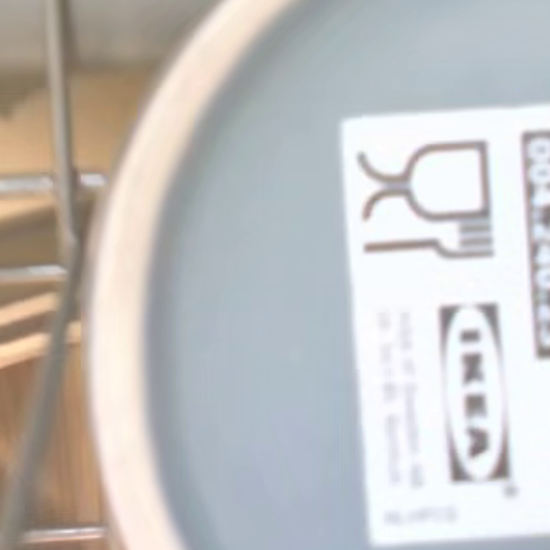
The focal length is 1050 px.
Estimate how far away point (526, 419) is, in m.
0.096
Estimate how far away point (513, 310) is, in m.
0.096
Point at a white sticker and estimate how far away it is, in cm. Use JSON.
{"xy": [519, 267], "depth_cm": 9.6}
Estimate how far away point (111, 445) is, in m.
0.090
